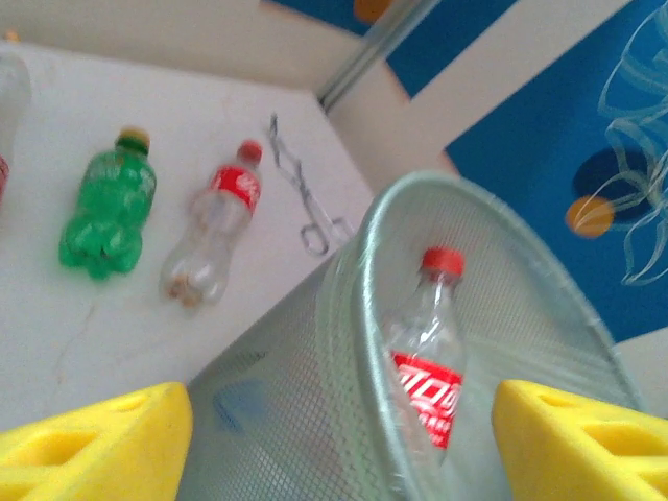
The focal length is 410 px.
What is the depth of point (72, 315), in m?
0.333
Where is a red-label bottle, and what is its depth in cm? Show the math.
Position in the image: (215, 234)
Opposite edges: (190, 212), (242, 233)
Size in pixels = sqrt((242 - 190)^2 + (233 - 212)^2) = 56 px
Real size ≈ 5.9 cm
Distance = focal length * real size / size in pixels = 410 * 5.9 / 56 = 43.2 cm
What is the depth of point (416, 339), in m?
0.265
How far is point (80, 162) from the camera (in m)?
0.405
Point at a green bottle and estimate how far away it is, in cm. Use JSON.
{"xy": [104, 209], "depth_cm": 34.0}
